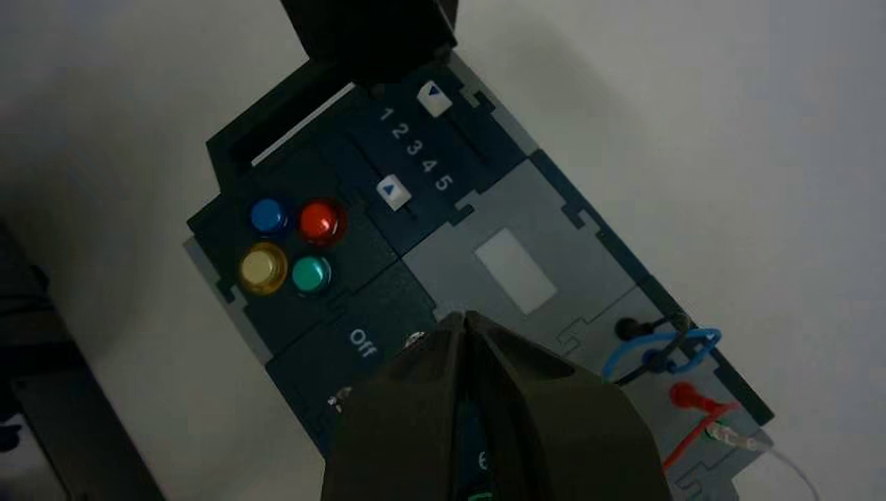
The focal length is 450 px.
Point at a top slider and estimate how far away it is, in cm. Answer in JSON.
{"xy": [434, 97], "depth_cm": 28.1}
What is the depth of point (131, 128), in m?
0.406
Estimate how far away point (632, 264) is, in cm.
25.7
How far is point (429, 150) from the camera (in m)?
0.279
